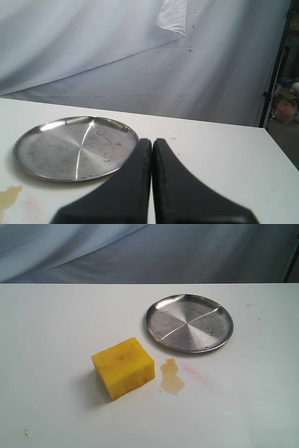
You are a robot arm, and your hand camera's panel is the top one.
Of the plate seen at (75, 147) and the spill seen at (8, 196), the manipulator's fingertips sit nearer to the spill.
